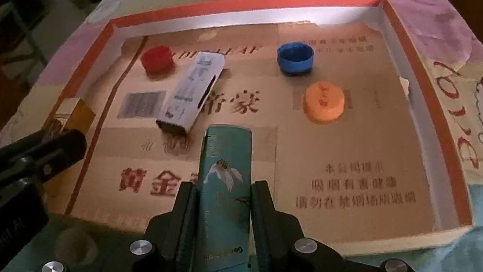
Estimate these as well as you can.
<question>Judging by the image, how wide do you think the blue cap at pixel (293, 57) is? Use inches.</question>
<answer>1.1 inches</answer>
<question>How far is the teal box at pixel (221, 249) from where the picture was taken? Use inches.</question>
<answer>4.1 inches</answer>
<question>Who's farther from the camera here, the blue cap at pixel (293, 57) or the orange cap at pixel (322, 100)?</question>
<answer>the blue cap</answer>
